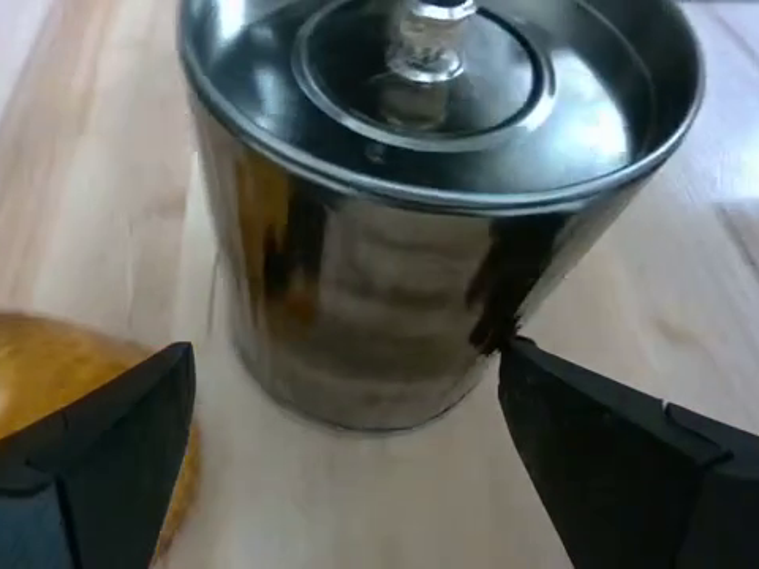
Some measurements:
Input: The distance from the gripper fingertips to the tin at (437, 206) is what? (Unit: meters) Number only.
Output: 0.055
